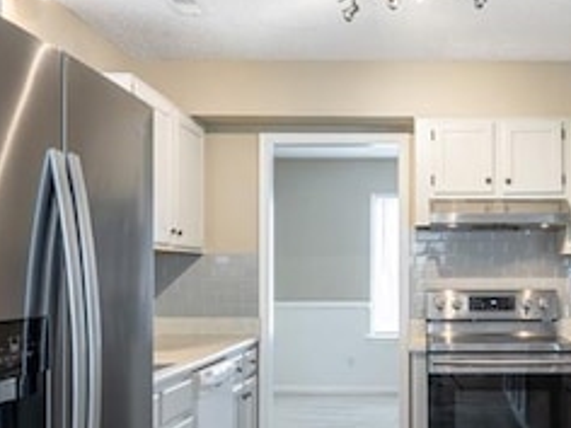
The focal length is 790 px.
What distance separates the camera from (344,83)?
14.6ft

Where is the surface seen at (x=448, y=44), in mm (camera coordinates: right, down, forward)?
(843, -864, 4034)

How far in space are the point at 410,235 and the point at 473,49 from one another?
3.65 ft

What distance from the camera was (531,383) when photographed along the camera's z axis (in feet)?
12.3

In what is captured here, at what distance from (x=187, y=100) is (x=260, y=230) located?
2.75 feet

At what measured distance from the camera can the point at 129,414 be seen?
76.0 inches

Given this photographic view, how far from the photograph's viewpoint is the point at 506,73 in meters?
4.30

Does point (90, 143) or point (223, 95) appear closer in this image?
point (90, 143)

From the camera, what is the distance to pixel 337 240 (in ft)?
26.9

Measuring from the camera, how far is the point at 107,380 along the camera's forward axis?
5.92 feet

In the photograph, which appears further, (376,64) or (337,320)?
(337,320)

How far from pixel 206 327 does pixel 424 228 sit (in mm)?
1446

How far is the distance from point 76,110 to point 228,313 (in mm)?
3210

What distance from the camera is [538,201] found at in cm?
419

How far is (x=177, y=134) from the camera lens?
171 inches

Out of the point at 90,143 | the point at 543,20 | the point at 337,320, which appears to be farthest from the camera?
the point at 337,320

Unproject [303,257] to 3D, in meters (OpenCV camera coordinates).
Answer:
(0.21, 0.46, 8.24)

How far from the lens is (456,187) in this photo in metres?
4.19

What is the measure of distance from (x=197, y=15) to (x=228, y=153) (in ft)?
4.03

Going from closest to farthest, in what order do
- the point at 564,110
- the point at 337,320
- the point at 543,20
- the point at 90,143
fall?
the point at 90,143
the point at 543,20
the point at 564,110
the point at 337,320

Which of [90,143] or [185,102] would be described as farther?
[185,102]

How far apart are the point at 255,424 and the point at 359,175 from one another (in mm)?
3979

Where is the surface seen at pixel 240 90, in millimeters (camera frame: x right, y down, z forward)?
(-217, -673, 4603)
